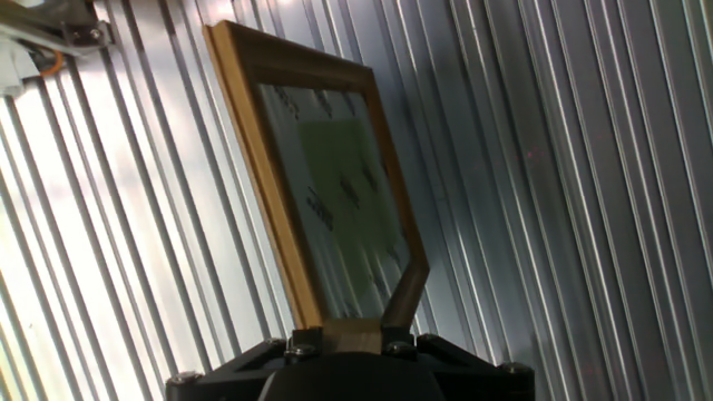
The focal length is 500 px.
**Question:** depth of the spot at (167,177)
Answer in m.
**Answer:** Looks like 0.595 m.

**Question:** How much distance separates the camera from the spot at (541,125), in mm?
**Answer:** That's 615 mm.

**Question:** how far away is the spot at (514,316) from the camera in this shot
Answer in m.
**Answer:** Close to 0.637 m.

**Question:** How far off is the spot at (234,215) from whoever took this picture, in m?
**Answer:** I'd say 0.604 m.

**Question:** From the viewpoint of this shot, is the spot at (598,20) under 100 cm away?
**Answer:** Yes.

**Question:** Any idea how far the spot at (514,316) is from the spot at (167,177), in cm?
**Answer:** 45.8 cm

